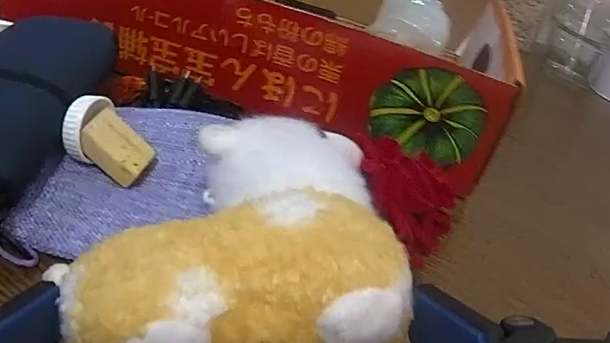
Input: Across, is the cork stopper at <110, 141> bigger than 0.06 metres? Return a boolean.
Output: false
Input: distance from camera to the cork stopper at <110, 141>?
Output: 22.1 centimetres
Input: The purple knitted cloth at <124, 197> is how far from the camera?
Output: 22.1 centimetres
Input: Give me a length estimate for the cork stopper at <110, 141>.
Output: 4.4 centimetres
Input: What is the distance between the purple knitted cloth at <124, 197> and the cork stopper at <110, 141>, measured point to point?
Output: 2.5 centimetres
